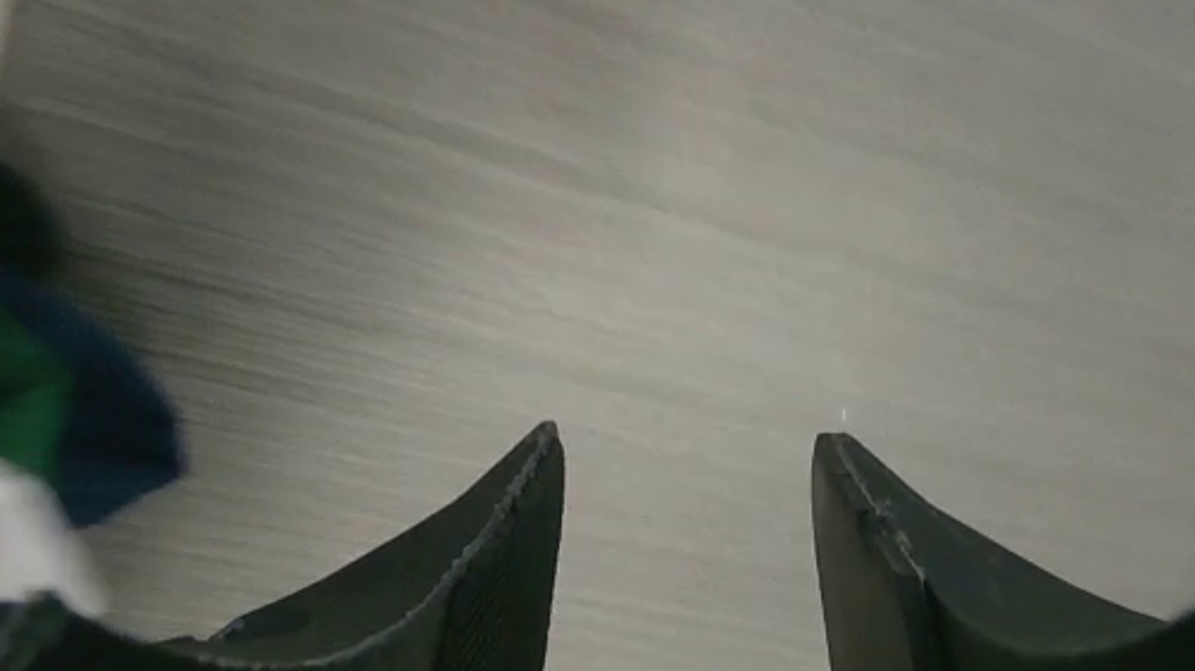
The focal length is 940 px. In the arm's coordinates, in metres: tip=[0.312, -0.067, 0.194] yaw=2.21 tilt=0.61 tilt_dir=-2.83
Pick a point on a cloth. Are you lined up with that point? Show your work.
Cloth: at (120, 448)
Spot straight below the gripper: (588, 235)
Error right in the image ≈ -0.130 m
Error up in the image ≈ -0.041 m
Image right, in the arm's axes = (cos(yaw), sin(yaw)) = (cos(2.21), sin(2.21)) = (-0.597, 0.803)
Image up, in the arm's axes = (-sin(yaw), cos(yaw)) = (-0.803, -0.597)
Move = error right · image right + error up · image up = -0.130 · (-0.597, 0.803) + (-0.041) · (-0.803, -0.597) = (0.111, -0.080) m
New position = tip + move = (0.312, -0.067) + (0.111, -0.080) = (0.423, -0.147) m
Distance to move = √(0.111² + (-0.080)²) = 0.137 m
Lined up (within 0.02 m)? 0.137 ≥ 0.02, so no
